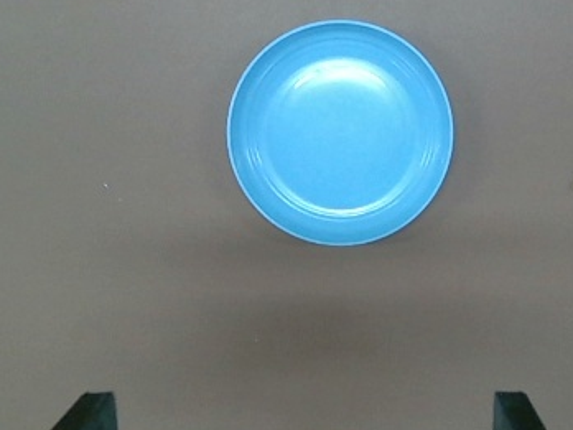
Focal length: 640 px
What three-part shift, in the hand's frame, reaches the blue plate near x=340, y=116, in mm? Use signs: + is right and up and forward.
3, 70, 417
